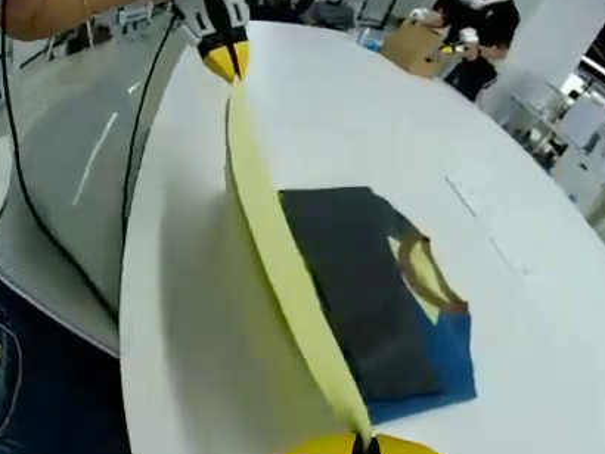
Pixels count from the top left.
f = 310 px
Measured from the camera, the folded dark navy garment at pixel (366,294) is 337 millimetres away.
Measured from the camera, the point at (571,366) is 301 millimetres away.
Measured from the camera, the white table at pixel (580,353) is 319 millimetres away.
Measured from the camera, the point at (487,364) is 298 millimetres away.
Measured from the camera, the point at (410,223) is 444 millimetres away.
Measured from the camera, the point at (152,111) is 594 millimetres away.
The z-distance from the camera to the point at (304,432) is 230 millimetres.
